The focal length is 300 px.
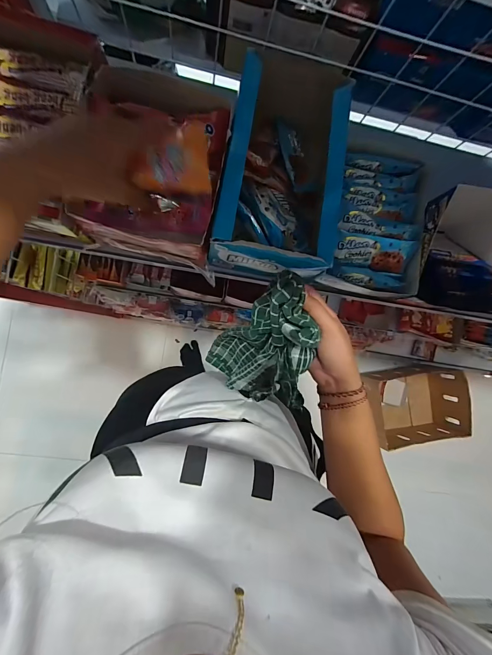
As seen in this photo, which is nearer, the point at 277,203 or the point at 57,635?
the point at 57,635

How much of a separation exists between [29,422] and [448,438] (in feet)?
5.589

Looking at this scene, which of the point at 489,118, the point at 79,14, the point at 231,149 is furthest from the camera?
the point at 489,118

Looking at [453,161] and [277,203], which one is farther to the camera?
[453,161]

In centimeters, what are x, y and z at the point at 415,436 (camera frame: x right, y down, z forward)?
(70.2, 45.2, 125.6)

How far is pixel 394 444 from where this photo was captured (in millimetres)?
1279

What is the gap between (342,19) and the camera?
0.363 meters

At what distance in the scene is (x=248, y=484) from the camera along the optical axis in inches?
9.04

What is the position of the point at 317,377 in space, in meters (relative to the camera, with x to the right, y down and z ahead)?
(0.084, 0.059, 0.358)

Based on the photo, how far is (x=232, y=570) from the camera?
18.7 cm

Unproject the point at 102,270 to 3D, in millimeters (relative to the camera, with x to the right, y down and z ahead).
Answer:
(-349, -138, 735)

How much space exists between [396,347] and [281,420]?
109.2cm

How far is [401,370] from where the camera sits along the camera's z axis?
1.407 metres

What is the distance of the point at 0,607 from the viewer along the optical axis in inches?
5.55

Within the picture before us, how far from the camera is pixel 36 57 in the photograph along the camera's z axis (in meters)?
0.350

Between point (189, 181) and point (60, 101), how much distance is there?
20.5 centimetres

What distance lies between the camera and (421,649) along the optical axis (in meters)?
0.174

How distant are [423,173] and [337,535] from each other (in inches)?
18.58

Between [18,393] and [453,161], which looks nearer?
[453,161]

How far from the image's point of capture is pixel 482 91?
428mm

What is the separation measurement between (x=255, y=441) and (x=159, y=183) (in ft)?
0.954

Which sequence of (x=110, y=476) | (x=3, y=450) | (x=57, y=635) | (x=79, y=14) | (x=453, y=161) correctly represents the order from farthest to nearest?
(x=3, y=450) > (x=453, y=161) > (x=79, y=14) > (x=110, y=476) > (x=57, y=635)

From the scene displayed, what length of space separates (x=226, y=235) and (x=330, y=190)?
139mm
